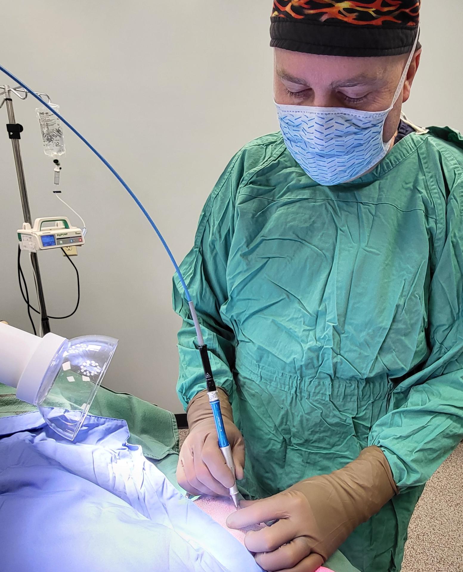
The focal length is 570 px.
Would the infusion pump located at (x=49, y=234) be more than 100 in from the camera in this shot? Nope.
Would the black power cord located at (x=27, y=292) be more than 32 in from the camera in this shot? Yep.
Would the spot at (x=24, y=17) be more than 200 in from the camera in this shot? Nope.
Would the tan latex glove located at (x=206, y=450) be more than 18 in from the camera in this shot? Yep.
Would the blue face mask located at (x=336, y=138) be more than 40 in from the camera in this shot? Nope.
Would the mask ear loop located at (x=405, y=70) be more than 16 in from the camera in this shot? Yep.
